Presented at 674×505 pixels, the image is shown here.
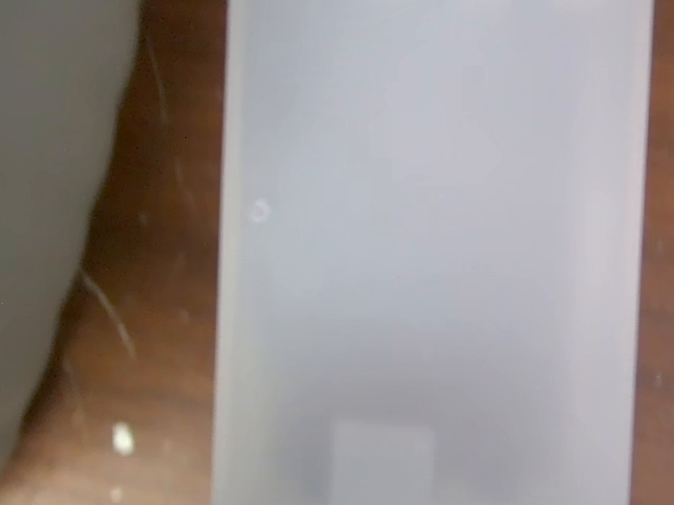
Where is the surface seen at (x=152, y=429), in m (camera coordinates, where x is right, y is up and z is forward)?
(-0.037, -0.034, 0.099)

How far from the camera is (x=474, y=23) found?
0.09 meters

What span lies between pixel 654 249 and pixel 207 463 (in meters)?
0.10

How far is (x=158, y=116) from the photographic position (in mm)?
106

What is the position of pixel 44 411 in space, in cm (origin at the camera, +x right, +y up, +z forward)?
(-5.8, -3.0, 10.0)

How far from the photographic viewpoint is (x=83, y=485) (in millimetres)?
98

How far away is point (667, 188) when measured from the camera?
0.10 m

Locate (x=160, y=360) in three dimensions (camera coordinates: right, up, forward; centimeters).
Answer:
(-3.5, -2.1, 10.0)

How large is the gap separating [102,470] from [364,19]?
0.10m

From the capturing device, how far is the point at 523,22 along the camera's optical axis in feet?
0.30

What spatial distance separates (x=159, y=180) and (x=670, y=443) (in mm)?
120

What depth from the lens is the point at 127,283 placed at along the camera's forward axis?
0.336 ft

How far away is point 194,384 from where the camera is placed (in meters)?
0.10

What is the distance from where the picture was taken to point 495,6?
0.301 feet

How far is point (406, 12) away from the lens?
0.300ft
